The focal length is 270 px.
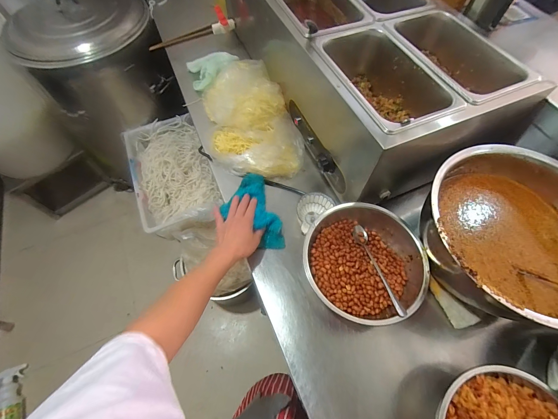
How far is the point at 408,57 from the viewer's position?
48.8cm

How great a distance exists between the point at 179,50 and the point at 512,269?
3.274 ft

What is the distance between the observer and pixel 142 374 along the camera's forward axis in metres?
0.234

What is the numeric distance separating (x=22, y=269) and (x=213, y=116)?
4.677 feet

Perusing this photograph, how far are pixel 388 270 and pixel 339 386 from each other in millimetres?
216

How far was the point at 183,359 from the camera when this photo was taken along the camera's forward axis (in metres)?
1.137

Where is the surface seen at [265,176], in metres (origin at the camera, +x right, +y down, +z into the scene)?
(-0.032, -0.078, 0.628)

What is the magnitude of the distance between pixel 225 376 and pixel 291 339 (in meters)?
0.876

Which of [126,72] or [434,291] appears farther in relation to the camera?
[126,72]

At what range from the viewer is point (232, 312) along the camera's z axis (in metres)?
1.253

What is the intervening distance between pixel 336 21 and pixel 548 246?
62.5cm

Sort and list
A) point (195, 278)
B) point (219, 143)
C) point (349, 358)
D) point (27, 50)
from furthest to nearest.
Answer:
point (27, 50) > point (219, 143) > point (349, 358) > point (195, 278)

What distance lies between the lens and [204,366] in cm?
115.4

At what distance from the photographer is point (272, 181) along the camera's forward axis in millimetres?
628

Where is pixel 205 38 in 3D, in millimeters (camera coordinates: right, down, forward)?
(-236, -548, 860)

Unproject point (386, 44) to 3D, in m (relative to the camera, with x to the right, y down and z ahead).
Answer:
(0.205, -0.315, 0.511)

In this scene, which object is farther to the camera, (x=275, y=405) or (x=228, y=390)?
(x=228, y=390)

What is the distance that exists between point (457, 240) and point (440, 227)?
0.092 meters

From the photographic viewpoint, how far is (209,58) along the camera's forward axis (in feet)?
2.508

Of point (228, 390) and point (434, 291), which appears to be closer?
point (434, 291)

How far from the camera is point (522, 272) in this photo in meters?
0.452

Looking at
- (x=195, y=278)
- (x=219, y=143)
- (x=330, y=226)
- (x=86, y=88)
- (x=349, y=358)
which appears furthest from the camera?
(x=86, y=88)

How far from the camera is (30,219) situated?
1.496 meters
